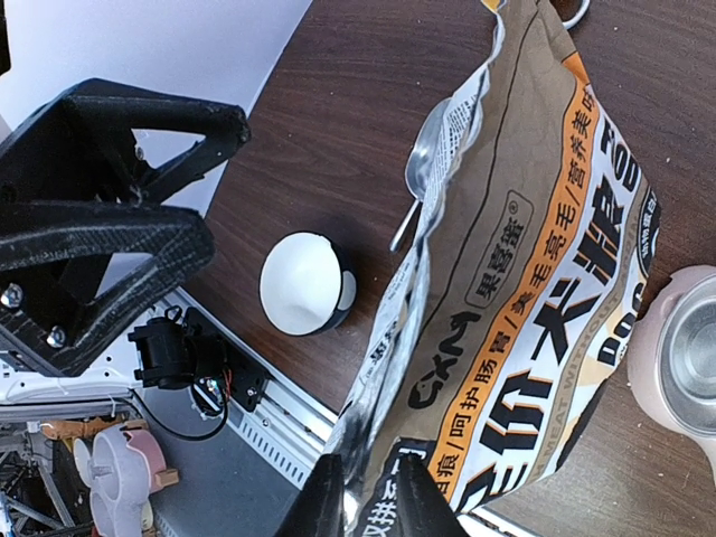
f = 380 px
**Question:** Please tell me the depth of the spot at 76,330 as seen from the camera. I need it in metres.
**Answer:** 0.096 metres.

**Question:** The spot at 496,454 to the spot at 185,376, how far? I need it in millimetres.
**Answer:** 392 millimetres.

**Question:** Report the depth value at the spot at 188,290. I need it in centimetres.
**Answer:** 59.1 centimetres.

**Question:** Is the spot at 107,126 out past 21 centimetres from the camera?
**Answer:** Nope.

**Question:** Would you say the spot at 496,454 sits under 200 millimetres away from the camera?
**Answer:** Yep.

